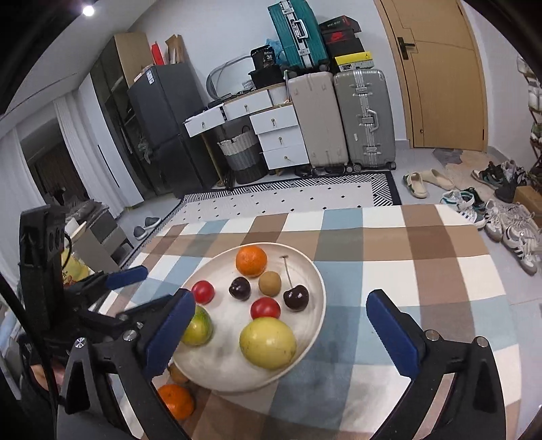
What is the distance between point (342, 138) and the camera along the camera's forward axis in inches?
50.75

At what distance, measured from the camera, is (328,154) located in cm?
140.4

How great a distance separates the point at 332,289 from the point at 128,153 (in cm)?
292.5

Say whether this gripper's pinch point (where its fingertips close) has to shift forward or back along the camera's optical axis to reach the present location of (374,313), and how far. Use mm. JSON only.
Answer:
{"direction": "back", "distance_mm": 31}

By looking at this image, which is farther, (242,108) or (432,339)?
(242,108)

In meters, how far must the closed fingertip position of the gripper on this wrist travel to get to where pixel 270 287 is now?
0.10

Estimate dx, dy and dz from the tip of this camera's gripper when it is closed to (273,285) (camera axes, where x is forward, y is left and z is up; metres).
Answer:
(0.097, 0.010, -0.019)

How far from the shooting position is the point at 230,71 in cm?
146.9

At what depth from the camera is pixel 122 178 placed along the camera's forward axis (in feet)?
7.62

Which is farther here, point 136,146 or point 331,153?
point 136,146

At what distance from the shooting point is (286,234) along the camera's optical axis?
0.33 metres

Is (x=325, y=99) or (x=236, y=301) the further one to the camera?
(x=325, y=99)

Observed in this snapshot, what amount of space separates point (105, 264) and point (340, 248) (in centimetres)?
141.4

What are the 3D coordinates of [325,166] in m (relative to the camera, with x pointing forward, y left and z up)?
(1.475, -0.327, 0.513)

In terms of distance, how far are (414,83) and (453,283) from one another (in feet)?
6.11

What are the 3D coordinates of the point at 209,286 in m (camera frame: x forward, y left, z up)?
(0.254, 0.093, -0.067)

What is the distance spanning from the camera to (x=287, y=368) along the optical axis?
5.74 inches

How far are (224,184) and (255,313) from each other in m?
1.84

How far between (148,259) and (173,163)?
71.32 inches

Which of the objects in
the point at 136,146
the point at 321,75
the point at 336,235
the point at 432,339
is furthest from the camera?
the point at 136,146

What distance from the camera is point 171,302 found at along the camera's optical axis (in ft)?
0.30

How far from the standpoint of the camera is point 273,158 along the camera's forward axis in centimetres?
156.6

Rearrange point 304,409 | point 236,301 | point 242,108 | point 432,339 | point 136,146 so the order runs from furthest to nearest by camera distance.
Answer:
point 136,146 > point 242,108 > point 236,301 > point 304,409 > point 432,339

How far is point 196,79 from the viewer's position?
1.59m

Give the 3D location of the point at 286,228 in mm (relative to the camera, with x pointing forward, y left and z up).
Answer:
(341, -9, 10)

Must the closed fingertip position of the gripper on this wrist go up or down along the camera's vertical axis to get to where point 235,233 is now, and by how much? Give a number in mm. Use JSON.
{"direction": "up", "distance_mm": 39}

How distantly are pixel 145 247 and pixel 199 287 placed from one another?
1.067 feet
